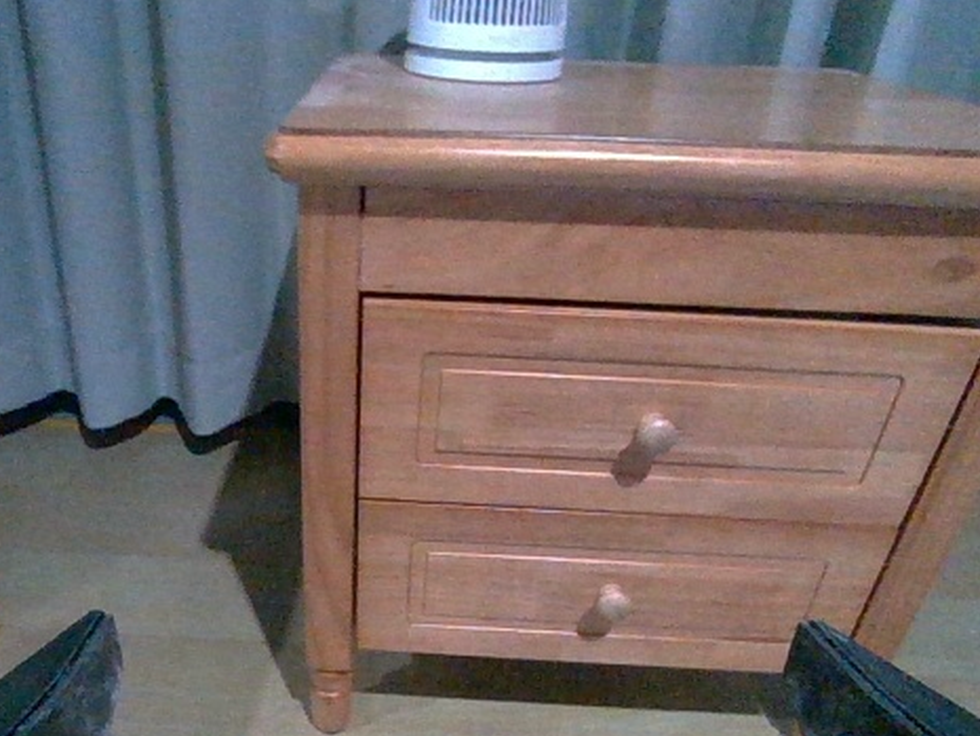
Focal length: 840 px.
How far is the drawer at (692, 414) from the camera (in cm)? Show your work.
True size ≈ 35.4 cm
Opposite edges: (361, 397), (944, 428)
Apparent size = √((944 - 361)² + (428 - 397)²) = 584 px
Depth = focal length · true size / apparent size = 840 · 35.4 / 584 = 50.9 cm
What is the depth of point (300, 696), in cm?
74.4
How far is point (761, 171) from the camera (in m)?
0.424
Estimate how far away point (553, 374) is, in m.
0.505
